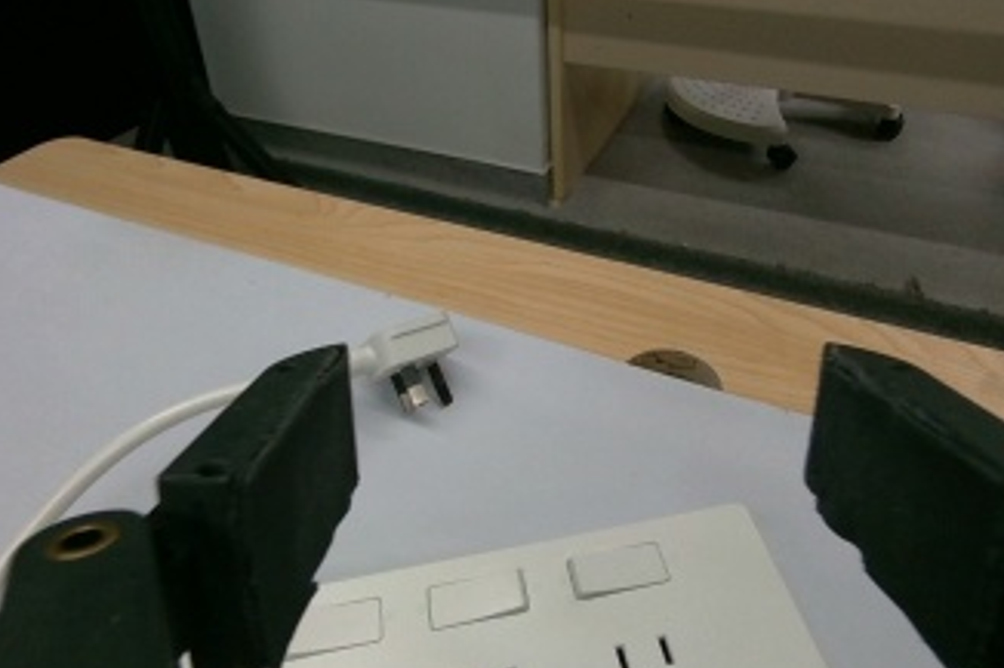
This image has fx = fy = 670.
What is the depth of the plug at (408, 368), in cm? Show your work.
Physical size ≈ 3.4 cm
Endpoints: (396, 329), (420, 405)
Size in pixels = √((420 - 396)² + (405 - 329)²) = 80 px
Depth = focal length × physical size / size in pixels = 670 × 3.4 / 80 = 28.5 cm
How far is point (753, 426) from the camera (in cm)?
27.7
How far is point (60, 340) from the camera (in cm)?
33.7
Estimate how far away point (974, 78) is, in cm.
110.1
